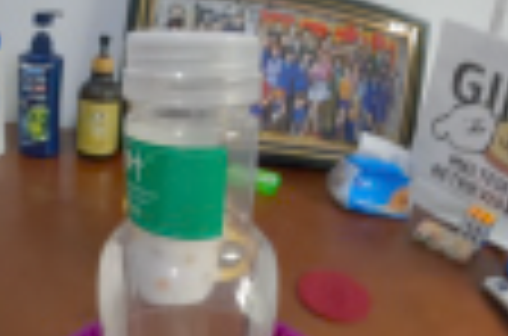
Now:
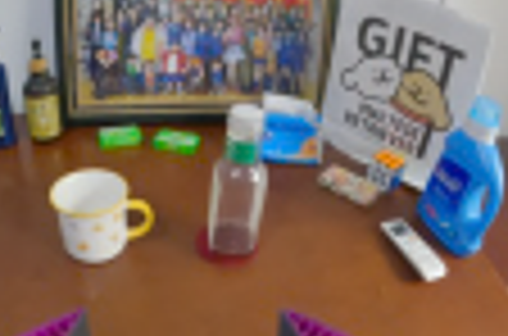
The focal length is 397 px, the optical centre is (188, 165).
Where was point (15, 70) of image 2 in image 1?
[72, 71]
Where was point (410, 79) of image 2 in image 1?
[505, 129]
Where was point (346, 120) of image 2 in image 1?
[433, 174]
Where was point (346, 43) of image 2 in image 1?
[440, 90]
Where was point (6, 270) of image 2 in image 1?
[40, 300]
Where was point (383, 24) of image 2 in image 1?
[479, 70]
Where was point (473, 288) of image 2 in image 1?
out of view
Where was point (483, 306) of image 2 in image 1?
out of view
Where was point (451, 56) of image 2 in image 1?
out of view
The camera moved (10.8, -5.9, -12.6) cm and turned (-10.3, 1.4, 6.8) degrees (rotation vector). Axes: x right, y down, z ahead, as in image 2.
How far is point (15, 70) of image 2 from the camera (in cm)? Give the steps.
In image 1: (72, 71)
Lens distortion: too large to triangulate
Depth ~ 82.3 cm
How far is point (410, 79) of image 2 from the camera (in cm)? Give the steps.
In image 1: (505, 129)
Lens distortion: too large to triangulate
Depth ~ 61.7 cm
